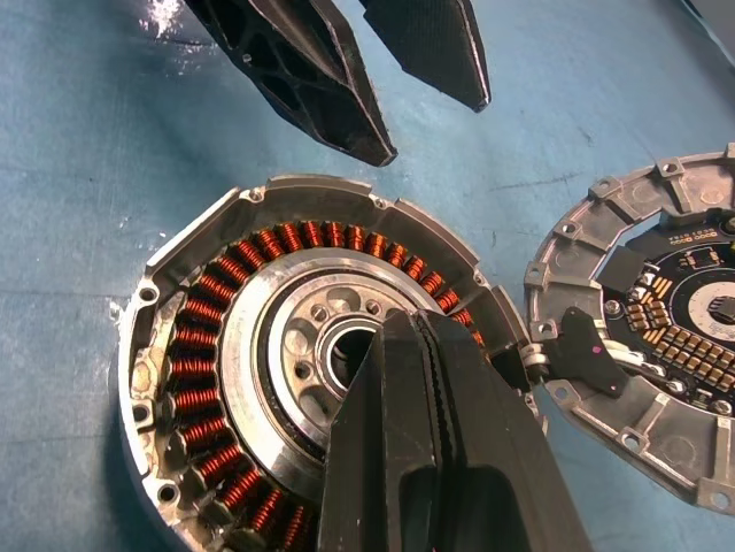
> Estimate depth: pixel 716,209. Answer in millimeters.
Pixel 716,209 sits about 119 mm away.
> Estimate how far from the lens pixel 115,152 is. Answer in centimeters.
It's 13.6 cm away.
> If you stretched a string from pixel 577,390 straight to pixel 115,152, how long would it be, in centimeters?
Close to 14.5 cm.
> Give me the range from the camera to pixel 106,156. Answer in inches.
I'd say 5.3 in.
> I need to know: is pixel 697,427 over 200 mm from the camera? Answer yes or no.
no
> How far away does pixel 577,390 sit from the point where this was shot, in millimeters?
About 111 mm from the camera.
